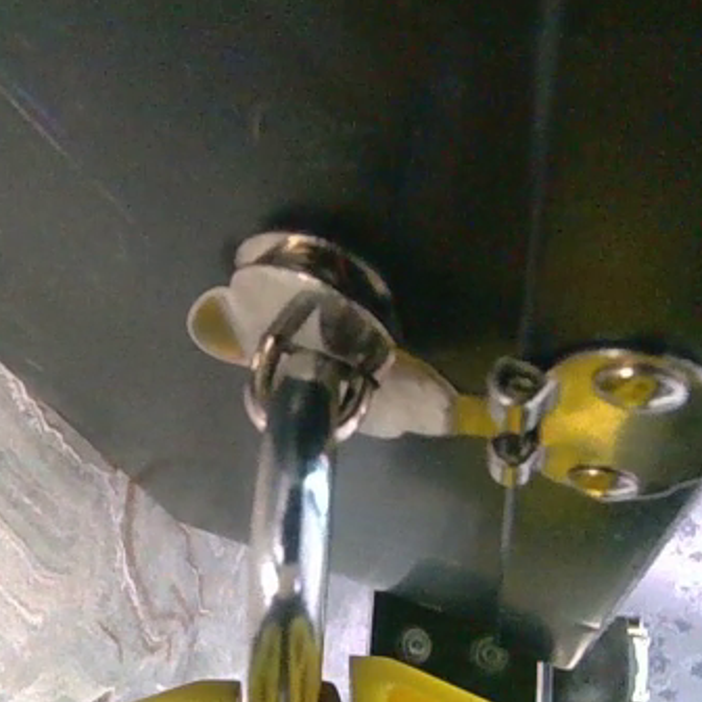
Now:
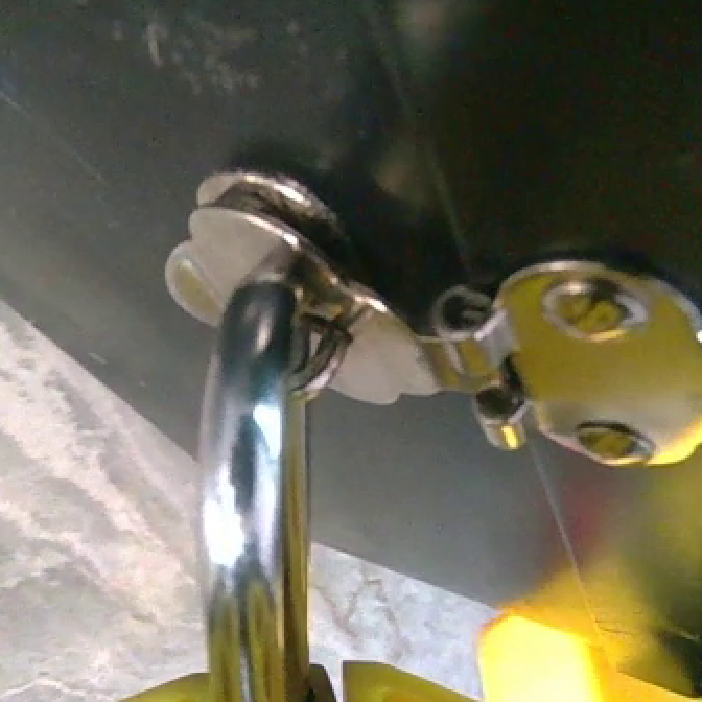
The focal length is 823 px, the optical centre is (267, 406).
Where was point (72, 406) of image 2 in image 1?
out of view
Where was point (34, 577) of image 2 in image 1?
out of view
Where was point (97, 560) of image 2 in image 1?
out of view
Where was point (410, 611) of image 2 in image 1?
out of view
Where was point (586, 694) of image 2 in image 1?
out of view
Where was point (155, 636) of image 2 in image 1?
out of view
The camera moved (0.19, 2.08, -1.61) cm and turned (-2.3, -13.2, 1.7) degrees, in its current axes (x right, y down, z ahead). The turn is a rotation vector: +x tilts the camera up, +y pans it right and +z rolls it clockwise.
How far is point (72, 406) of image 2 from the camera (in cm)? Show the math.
In image 1: out of view, so can't triangulate
Estimated depth ≈ 12.4 cm
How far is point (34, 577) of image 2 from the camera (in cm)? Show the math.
In image 1: out of view, so can't triangulate
Estimated depth ≈ 12.6 cm
